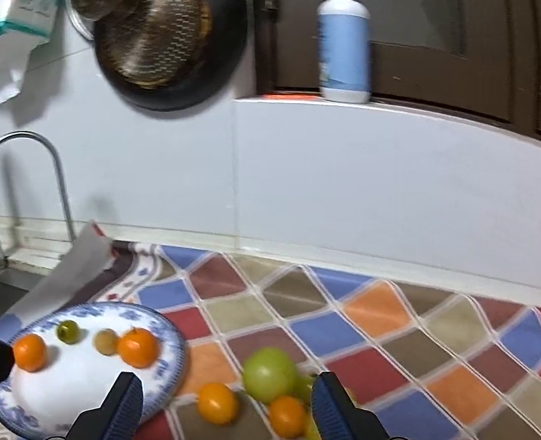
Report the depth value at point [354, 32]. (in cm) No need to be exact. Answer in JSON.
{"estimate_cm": 36}
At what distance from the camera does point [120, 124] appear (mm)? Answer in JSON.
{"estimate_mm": 466}
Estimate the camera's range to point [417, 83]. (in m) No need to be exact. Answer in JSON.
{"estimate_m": 0.41}
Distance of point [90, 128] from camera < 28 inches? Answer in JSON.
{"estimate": true}
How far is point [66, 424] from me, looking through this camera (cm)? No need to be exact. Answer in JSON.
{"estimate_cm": 22}
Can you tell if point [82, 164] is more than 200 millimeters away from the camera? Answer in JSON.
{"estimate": true}
